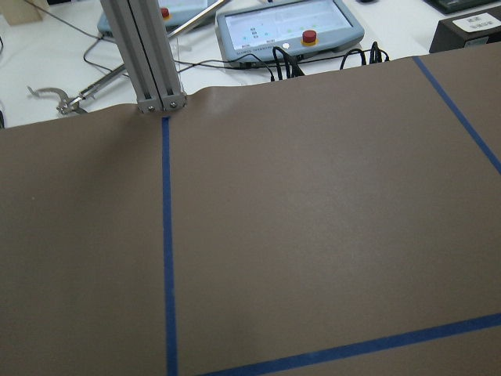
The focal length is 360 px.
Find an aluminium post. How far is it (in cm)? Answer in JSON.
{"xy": [148, 56], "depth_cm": 46.9}
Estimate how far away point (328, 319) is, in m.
0.34
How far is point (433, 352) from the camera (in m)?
0.32
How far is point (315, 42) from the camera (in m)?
0.75
